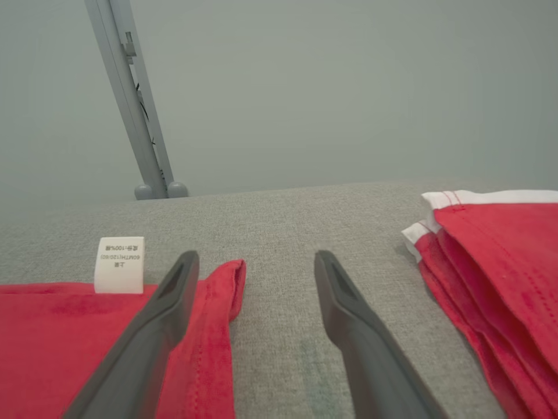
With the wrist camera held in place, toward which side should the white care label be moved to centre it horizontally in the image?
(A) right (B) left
A
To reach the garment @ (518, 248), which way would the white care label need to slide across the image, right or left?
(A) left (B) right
B
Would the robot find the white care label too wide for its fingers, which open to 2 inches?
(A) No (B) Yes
A
